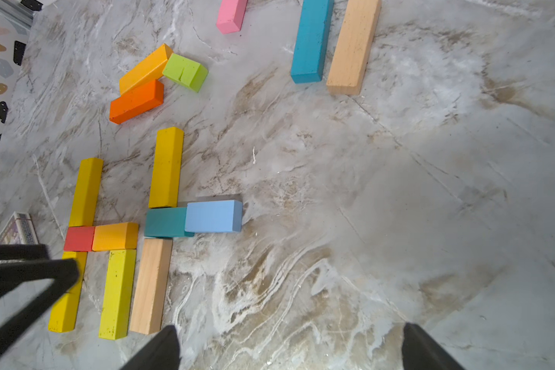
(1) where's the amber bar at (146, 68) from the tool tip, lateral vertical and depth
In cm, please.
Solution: 20.3 centimetres left; 7.0 centimetres up; 32.3 centimetres forward
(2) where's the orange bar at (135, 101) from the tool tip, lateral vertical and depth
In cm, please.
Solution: 21.3 centimetres left; 3.3 centimetres up; 29.9 centimetres forward
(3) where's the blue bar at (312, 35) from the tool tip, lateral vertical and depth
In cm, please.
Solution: 1.8 centimetres right; 10.2 centimetres up; 23.4 centimetres forward
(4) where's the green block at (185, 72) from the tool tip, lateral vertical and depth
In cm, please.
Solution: 13.4 centimetres left; 6.8 centimetres up; 28.4 centimetres forward
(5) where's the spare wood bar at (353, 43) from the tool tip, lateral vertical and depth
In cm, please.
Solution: 5.5 centimetres right; 9.5 centimetres up; 20.8 centimetres forward
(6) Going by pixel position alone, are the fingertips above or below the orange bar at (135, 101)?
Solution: below
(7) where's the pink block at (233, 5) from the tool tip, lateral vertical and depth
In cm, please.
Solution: 7.3 centimetres left; 13.5 centimetres up; 30.9 centimetres forward
